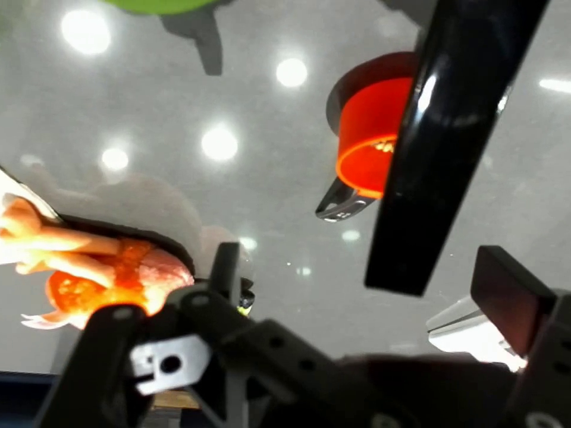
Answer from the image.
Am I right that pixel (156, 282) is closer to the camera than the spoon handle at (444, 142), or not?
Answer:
no
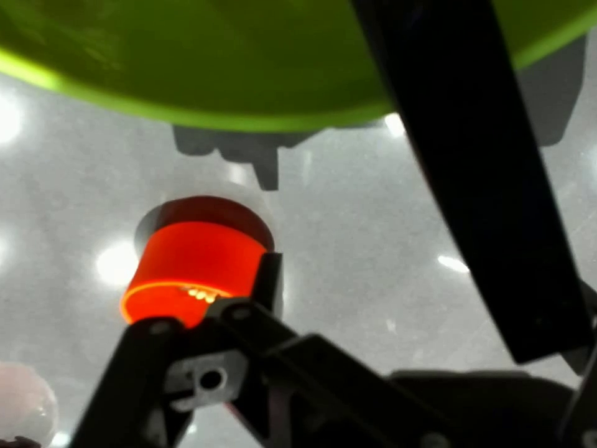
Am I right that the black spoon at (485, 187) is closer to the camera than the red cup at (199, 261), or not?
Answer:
yes
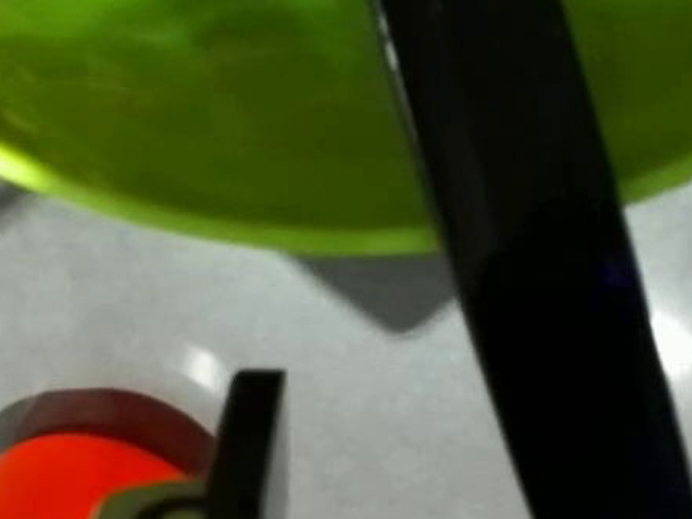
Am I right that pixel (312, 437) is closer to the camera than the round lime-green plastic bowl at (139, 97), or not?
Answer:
no
